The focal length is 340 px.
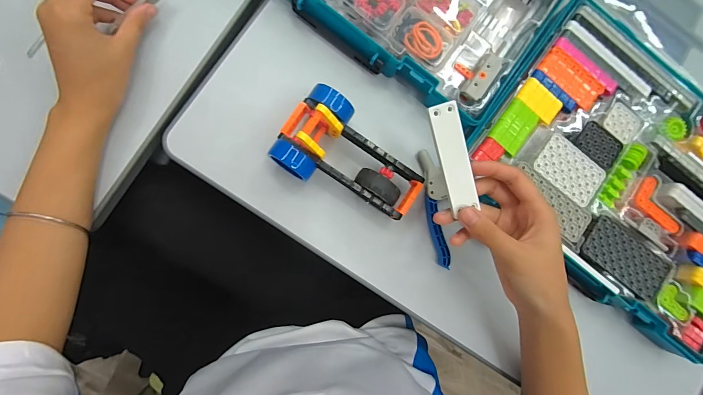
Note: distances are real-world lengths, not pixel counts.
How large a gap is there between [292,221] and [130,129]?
0.643ft

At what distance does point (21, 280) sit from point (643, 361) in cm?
70.5

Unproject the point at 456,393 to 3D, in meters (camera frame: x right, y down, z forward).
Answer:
(0.324, 0.605, 1.038)

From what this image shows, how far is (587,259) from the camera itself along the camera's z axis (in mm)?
365

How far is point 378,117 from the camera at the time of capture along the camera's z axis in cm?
38.6

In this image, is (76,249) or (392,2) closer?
(76,249)

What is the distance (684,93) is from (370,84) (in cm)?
36.1

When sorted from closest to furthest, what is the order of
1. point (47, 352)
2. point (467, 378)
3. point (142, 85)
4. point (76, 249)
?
point (47, 352) → point (76, 249) → point (142, 85) → point (467, 378)

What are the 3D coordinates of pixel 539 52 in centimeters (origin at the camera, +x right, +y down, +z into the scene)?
(20.9, -16.1, 37.4)

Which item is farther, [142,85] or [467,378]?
[467,378]

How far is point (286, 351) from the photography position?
0.362m

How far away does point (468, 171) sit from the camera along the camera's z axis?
0.965 feet

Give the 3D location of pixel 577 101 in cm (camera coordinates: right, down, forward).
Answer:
(24.9, -10.6, 37.2)

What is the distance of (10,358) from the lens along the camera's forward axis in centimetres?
27.6

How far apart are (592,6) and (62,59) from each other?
54.6cm

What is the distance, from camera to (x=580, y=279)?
381 mm

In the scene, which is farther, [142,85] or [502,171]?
[142,85]

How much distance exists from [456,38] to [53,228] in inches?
17.33

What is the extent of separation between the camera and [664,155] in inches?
15.06

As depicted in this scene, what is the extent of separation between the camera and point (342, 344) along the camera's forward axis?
37.0 centimetres

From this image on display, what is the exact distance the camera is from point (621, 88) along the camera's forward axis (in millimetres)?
381

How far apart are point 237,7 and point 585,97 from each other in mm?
399

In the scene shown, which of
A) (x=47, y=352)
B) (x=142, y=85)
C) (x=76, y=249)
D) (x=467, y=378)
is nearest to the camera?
(x=47, y=352)
